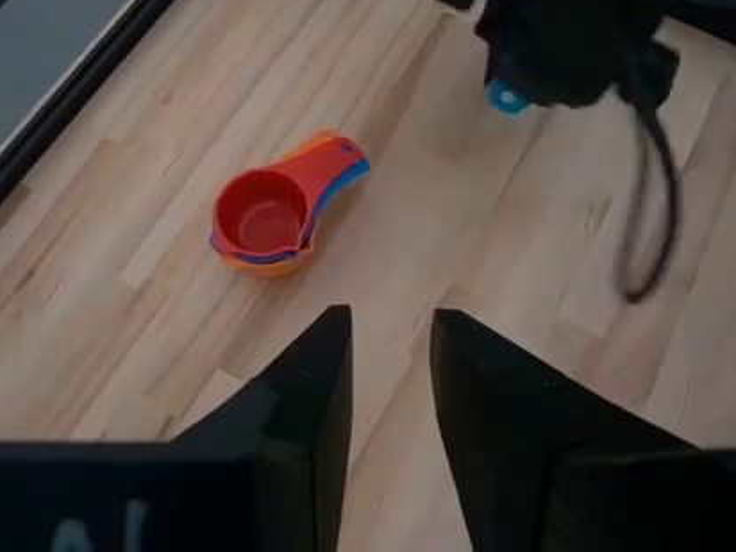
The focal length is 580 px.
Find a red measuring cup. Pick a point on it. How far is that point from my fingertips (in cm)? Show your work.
Where the fingertips would meet: pixel (399, 337), depth ≈ 11.0 cm
Red measuring cup: pixel (272, 202), depth ≈ 48.9 cm
Forward = object depth − fingertip depth = 48.9 − 11.0 = 37.9 cm
Right of the fingertips ≈ -7.2 cm
Down from the fingertips ≈ -4.7 cm
Total distance = √(forward² + right² + down²) = √(37.9² + (-7.2)² + (-4.7)²) = 38.9 cm
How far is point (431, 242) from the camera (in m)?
0.516
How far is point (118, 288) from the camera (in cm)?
49.2
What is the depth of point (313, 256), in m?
0.508
